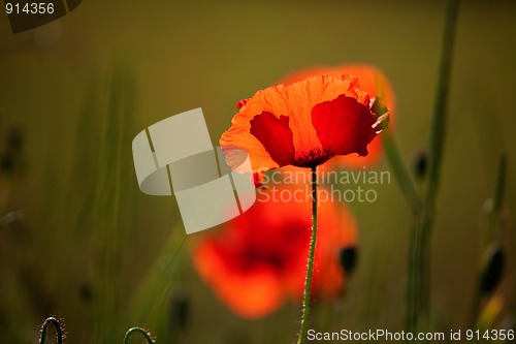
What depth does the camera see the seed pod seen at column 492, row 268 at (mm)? The camera is separated from the seed pod seen at column 492, row 268 by 469 mm.
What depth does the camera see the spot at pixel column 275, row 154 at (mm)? The camera is separated from the spot at pixel column 275, row 154 by 391 mm.
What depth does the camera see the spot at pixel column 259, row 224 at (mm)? The camera is separated from the spot at pixel column 259, row 224 by 614 mm.
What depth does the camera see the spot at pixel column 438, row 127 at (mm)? The camera is separated from the spot at pixel column 438, row 127 by 443 mm.
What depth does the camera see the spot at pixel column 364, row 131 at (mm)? The camera is separated from the spot at pixel column 364, row 131 by 381 mm.
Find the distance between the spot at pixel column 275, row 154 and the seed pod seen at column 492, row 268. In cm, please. The distance from the spot at pixel column 275, row 154 to the seed pod seen at column 492, row 268 is 12.1 cm.
